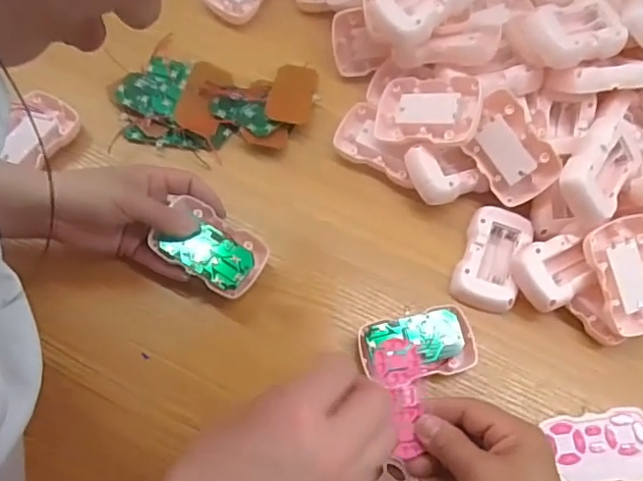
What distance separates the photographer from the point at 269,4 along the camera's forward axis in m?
0.60

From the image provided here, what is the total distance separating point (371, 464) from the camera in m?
0.25

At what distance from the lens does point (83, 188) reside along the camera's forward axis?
450 millimetres

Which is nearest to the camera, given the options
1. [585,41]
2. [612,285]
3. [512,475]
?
[512,475]

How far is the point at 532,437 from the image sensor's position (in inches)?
12.62

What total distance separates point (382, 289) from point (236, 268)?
0.13m

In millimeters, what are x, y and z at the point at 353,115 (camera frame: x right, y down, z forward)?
(30, -113, 539)

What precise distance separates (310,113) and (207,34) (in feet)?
0.46

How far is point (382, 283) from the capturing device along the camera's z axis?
48.8cm

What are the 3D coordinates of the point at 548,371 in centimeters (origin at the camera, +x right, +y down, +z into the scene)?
(19.1, 11.1, 45.9)

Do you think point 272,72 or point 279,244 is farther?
point 272,72

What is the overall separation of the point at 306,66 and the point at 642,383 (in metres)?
0.42

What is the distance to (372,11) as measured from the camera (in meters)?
0.51

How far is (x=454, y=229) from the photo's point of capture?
0.51m

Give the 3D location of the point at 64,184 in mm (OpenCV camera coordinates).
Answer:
(-198, -42, 443)

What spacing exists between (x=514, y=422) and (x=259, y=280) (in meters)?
0.24

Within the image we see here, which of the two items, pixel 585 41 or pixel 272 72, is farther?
pixel 272 72

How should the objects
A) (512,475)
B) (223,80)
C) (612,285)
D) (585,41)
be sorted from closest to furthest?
(512,475)
(612,285)
(585,41)
(223,80)

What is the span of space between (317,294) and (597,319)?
23.6 cm

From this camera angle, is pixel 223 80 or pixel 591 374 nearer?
pixel 591 374

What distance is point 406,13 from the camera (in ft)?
1.63

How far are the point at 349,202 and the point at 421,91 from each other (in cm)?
11.2

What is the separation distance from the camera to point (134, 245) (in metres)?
0.48
